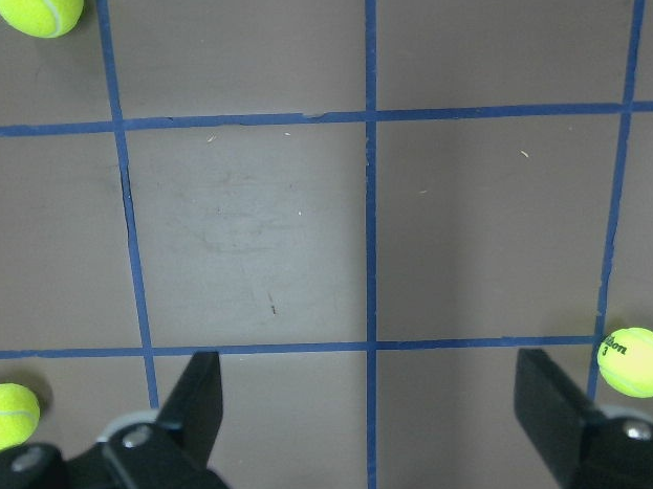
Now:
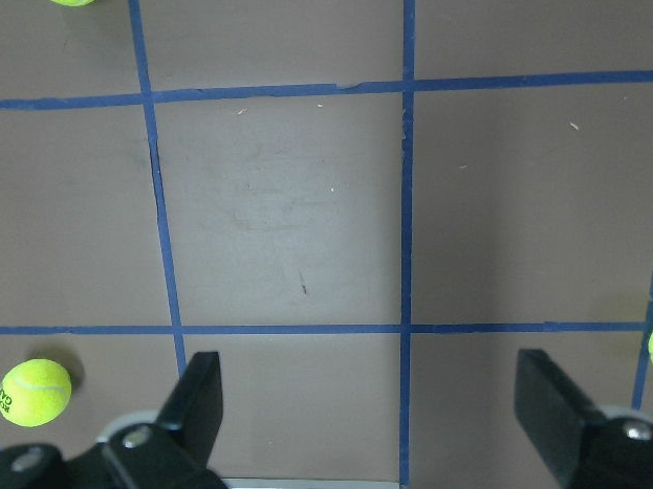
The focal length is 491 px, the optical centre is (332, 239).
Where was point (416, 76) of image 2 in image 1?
[378, 107]
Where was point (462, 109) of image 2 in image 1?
[421, 138]
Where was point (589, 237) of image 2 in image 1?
[541, 256]
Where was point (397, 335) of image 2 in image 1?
[363, 352]
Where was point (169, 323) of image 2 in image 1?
[139, 345]
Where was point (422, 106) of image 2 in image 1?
[384, 135]
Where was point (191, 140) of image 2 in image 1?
[162, 166]
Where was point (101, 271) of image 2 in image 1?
[70, 295]
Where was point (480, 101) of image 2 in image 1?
[438, 130]
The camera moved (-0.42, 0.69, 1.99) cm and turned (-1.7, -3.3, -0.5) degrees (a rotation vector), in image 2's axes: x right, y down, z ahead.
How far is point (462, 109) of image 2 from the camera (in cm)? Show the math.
Match in image 1: (421, 138)
Lens distortion: small
Corrected for the turn = (421, 138) rotated by (1.7, 3.3, 0.5) degrees = (452, 122)
Parallax in y = 122 - 109 = 13 px
Pixels from centre = 122 - 239 = -117 px
Depth = (focal length * move down - pixels from centre * move ahead) / parallax = (491 * 0.69 - (-117) * 1.99) / 13 = (338.79 - (-232.83)) / 13 = 571.62 / 13 = 44.0 cm
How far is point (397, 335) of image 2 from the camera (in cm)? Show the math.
Match in image 1: (363, 352)
Lens distortion: small
Corrected for the turn = (363, 352) rotated by (1.7, 3.3, 0.5) degrees = (390, 338)
Parallax in x = 390 - 397 = -7 px, too small to triangulate
Depth by eye ≈ 50.5 cm
